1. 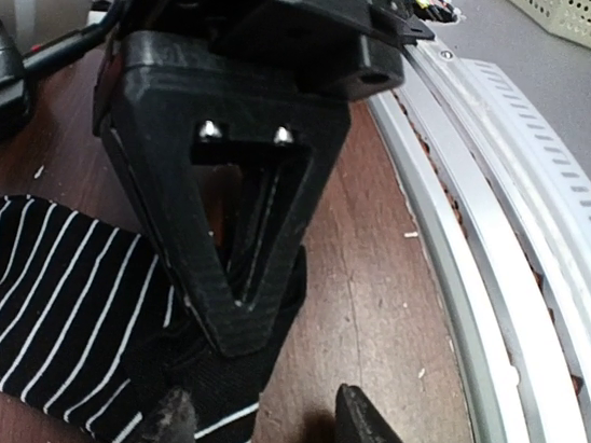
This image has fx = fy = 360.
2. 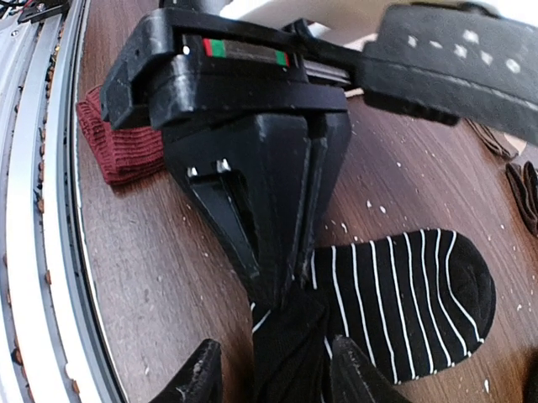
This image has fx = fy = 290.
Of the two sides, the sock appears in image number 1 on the left.
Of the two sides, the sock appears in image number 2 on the right.
